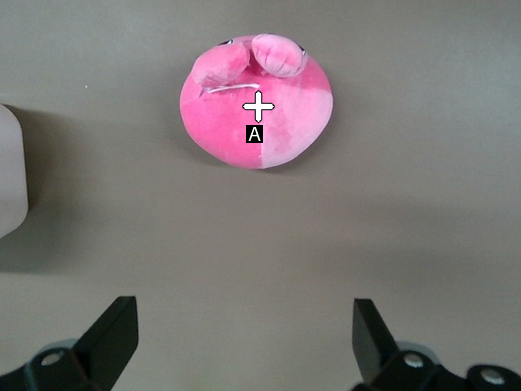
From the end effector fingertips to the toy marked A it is 0.255 meters.
